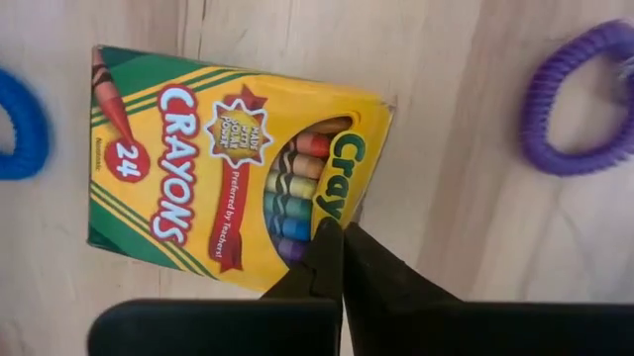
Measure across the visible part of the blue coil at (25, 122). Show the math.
Physical span ≈ 3.8 cm
Edge pixels: (25, 85), (25, 178)
Span in the image = 178 - 85 = 93 px
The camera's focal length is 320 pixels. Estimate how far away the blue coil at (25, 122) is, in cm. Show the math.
Depth = focal length · physical span / span in the image = 320 · 3.8 / 93 = 13.1 cm
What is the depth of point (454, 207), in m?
0.136
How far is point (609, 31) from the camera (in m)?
0.113
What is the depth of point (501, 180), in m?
0.132
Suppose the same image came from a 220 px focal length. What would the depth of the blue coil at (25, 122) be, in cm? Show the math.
Depth = focal length · physical span / span in the image = 220 · 3.8 / 93 = 9.0 cm
